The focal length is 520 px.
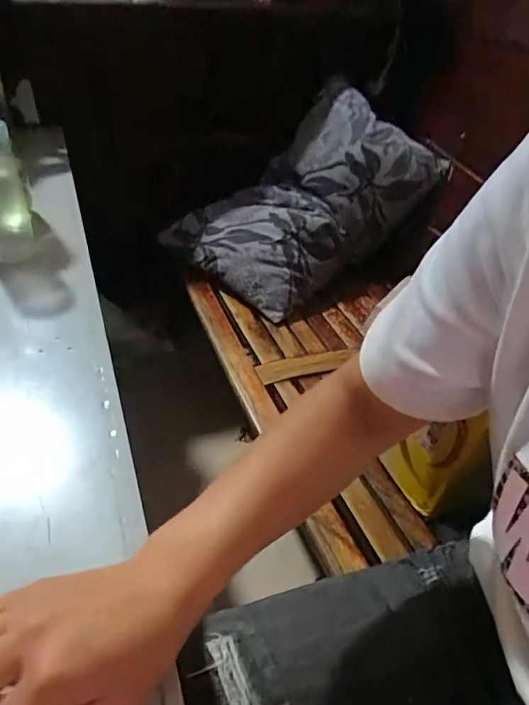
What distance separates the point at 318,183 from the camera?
107.7 cm

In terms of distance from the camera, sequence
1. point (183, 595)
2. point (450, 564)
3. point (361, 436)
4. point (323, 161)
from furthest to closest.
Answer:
point (323, 161)
point (450, 564)
point (361, 436)
point (183, 595)

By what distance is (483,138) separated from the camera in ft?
3.540

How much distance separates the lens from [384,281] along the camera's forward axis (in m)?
1.104

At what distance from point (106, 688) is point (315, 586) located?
28.0 centimetres

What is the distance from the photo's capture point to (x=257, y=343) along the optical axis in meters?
0.919

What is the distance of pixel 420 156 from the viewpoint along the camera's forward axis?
105.3 centimetres

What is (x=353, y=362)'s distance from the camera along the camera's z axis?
15.40 inches

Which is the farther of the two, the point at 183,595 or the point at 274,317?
the point at 274,317

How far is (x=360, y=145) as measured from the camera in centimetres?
105.5

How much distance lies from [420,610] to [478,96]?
99.9 cm

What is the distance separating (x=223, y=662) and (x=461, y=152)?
1026mm

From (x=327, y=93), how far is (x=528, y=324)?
1.021m

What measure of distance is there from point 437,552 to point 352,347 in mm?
490

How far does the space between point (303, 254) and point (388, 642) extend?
2.414 ft

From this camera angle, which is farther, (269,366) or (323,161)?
(323,161)

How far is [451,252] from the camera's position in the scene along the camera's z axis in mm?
288

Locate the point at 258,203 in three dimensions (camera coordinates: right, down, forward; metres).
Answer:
(-0.012, -0.308, 1.064)

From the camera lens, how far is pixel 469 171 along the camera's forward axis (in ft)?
3.554

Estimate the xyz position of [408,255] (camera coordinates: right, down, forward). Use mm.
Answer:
(306, -207, 1101)

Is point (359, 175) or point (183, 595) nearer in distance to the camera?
point (183, 595)

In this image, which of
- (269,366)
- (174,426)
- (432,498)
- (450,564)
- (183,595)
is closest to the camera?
(183,595)

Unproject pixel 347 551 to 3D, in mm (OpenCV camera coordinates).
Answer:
(103, 248, 644)
